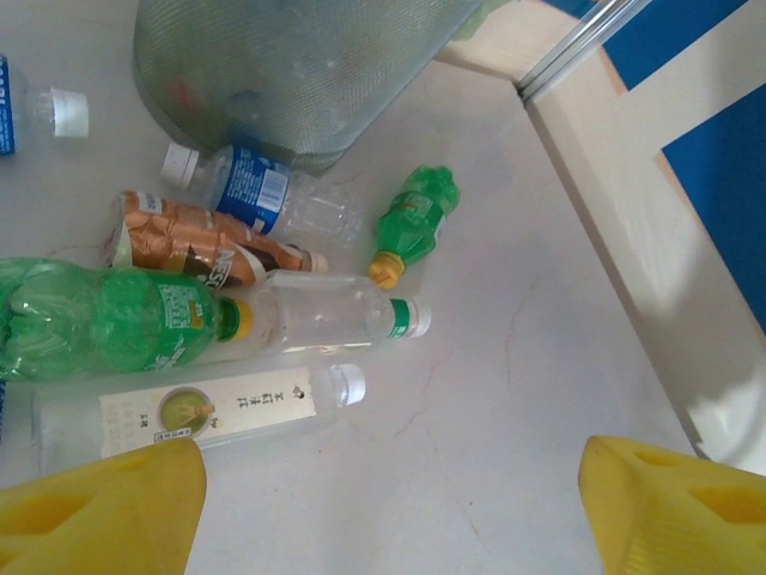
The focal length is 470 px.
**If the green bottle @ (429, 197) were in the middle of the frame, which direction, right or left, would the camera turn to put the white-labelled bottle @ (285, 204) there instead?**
left

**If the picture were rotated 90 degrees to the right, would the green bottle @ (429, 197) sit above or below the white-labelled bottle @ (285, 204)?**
below

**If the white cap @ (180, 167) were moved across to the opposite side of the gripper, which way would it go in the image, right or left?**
right

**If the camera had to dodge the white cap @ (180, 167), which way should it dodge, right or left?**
right

